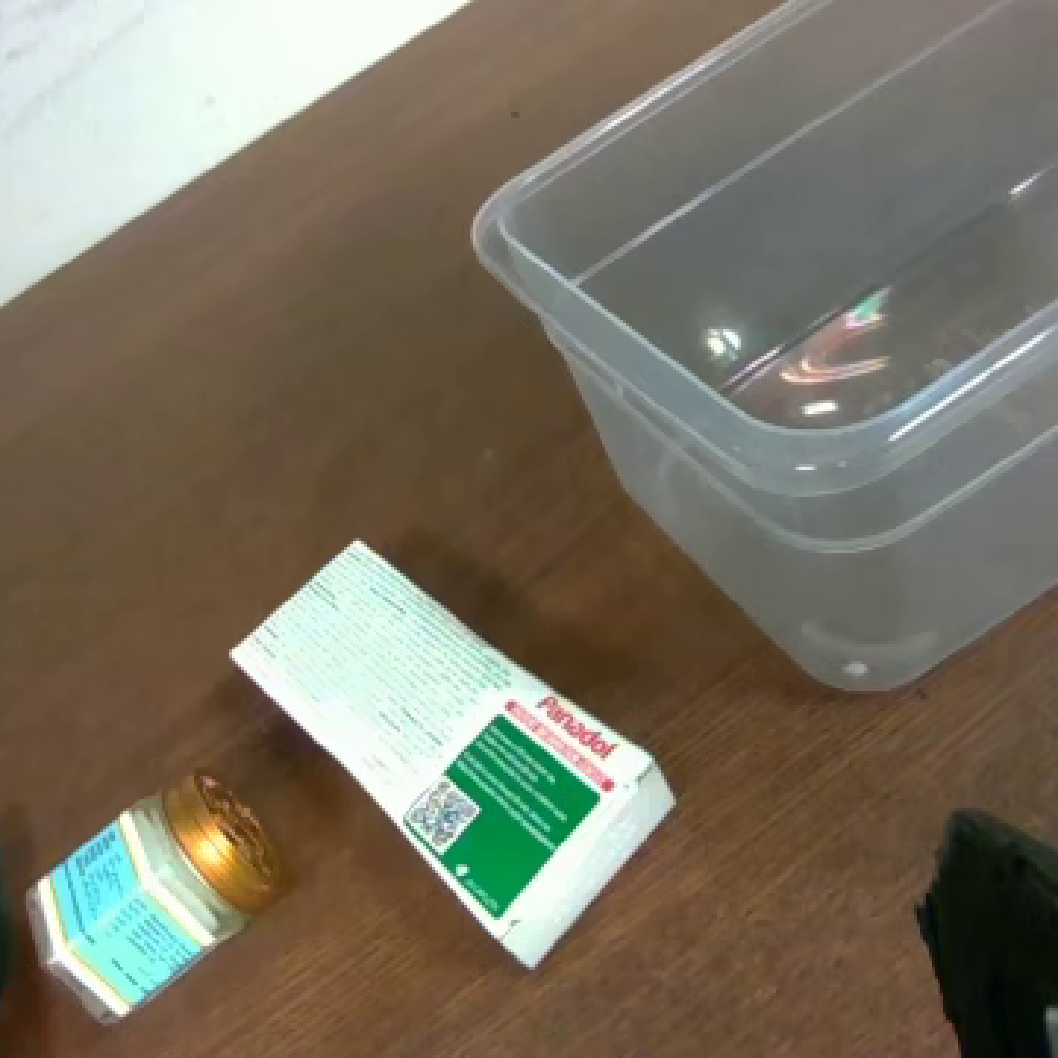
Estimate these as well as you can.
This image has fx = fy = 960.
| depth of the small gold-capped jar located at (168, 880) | 223mm |
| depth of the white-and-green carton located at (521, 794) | 212mm |
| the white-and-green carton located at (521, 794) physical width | 46mm |
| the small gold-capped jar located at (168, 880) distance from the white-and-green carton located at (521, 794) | 86mm |
